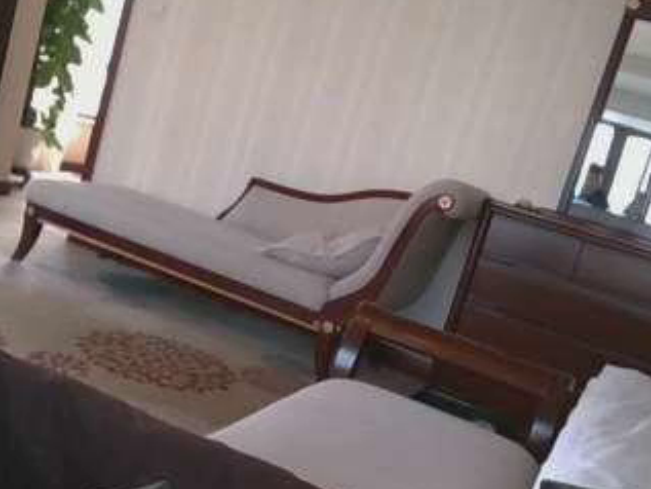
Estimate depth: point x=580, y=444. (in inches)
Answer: roughly 40.4 inches
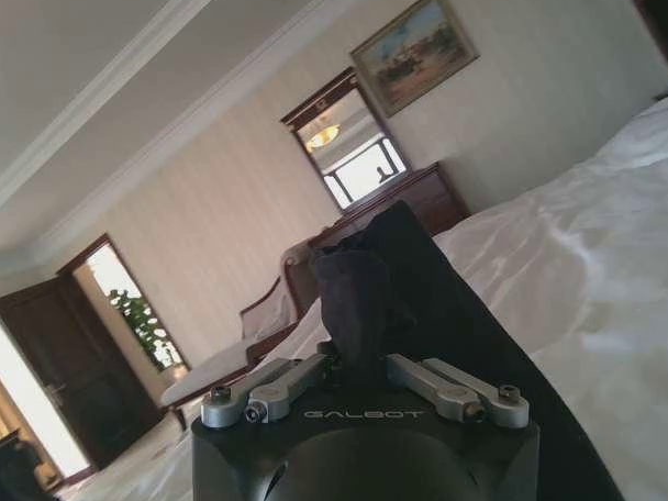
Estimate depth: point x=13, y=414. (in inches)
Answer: roughly 165.1 inches
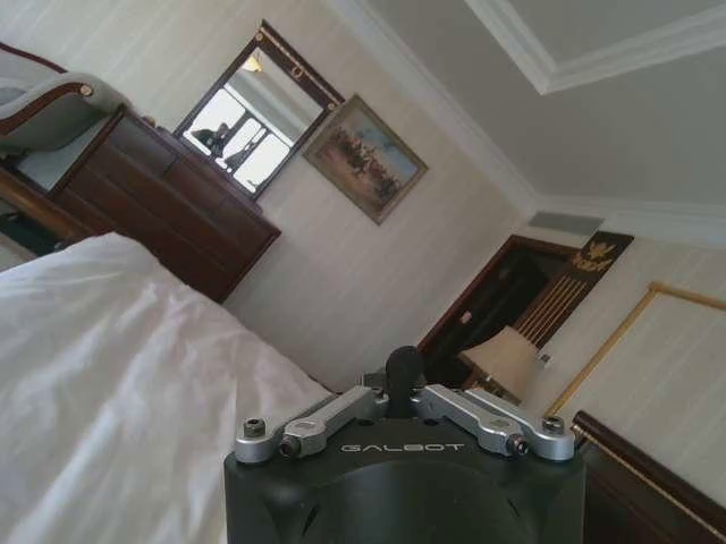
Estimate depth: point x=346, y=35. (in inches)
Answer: roughly 124.3 inches
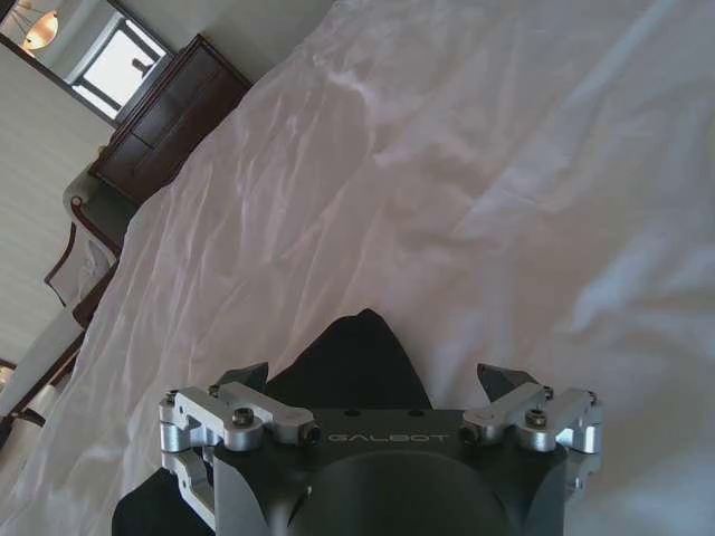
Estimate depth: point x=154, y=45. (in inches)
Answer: roughly 116.3 inches
